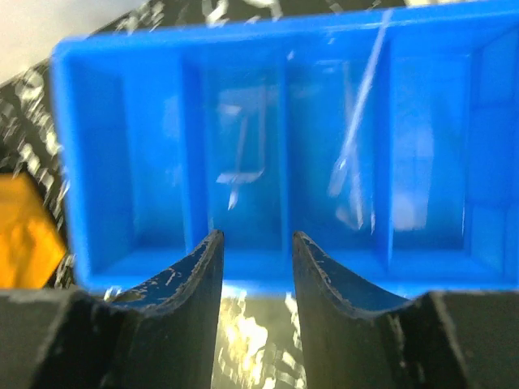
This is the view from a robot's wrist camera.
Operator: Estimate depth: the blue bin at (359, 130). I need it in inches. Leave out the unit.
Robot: 11.6
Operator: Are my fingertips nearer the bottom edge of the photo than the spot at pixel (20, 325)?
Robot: no
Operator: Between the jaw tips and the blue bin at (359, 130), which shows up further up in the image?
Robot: the blue bin at (359, 130)
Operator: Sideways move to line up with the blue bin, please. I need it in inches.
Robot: 3.6 to the right
